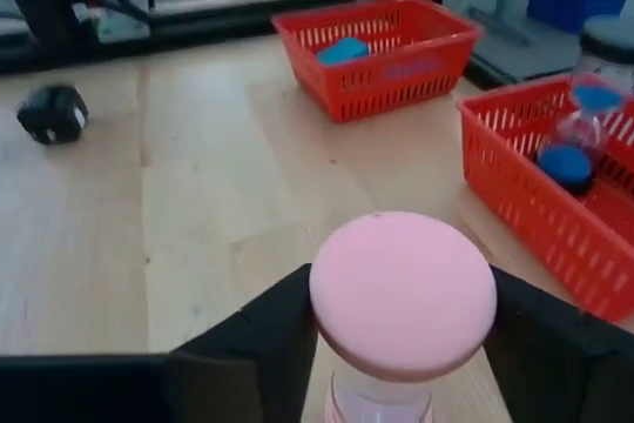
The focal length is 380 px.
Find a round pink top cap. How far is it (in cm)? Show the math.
Location: (402, 283)
Opposite edges: (311, 296), (494, 296)
Size in the image = 494 - 311 = 183 px
Actual size ≈ 4.1 cm
Depth = focal length × actual size / size in the image = 380 × 4.1 / 183 = 8.5 cm
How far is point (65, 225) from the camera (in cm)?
23.9
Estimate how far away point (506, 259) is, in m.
0.22
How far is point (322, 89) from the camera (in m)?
0.30
